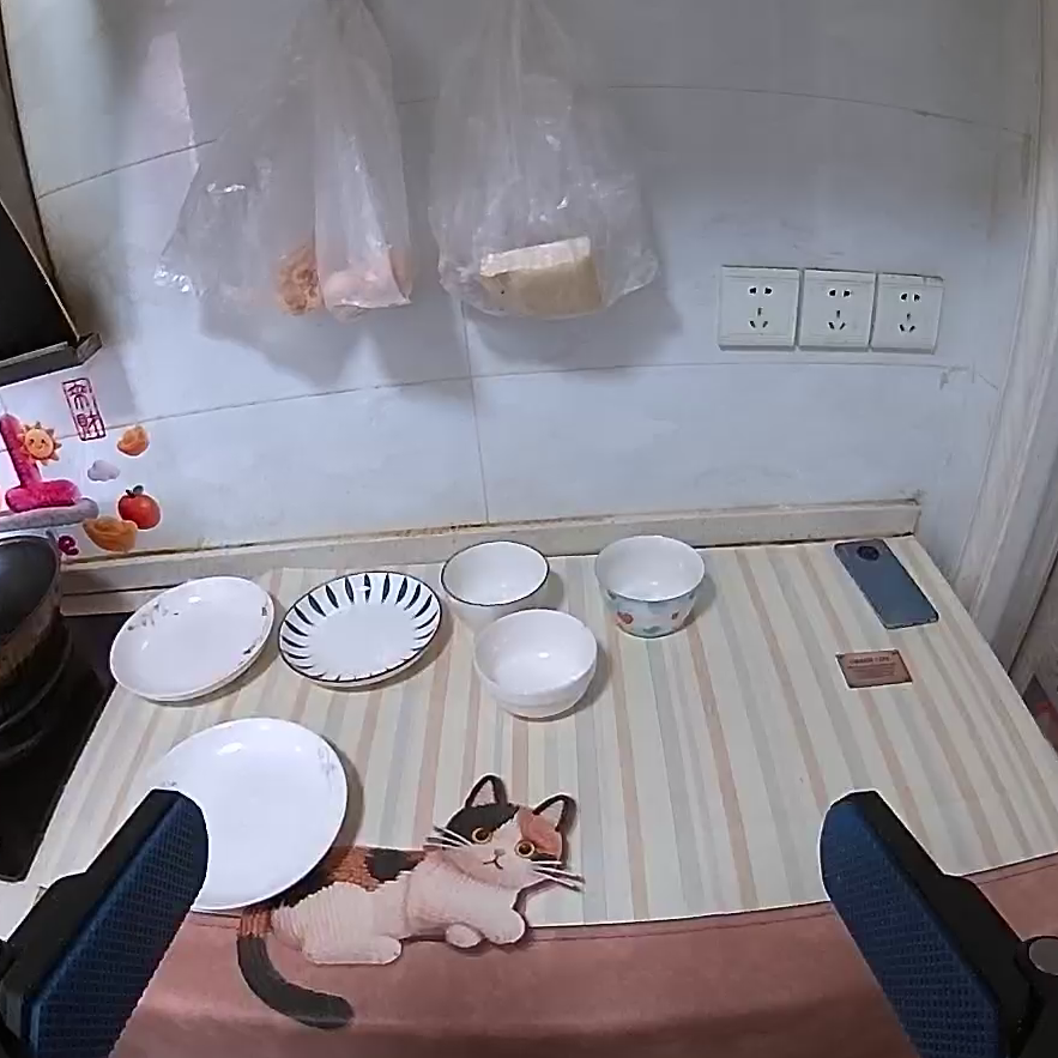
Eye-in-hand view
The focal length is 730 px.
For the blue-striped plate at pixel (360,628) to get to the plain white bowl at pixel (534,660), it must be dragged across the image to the right.
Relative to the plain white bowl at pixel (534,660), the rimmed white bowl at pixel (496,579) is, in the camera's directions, 40mm left, 82mm up and 77mm forward.
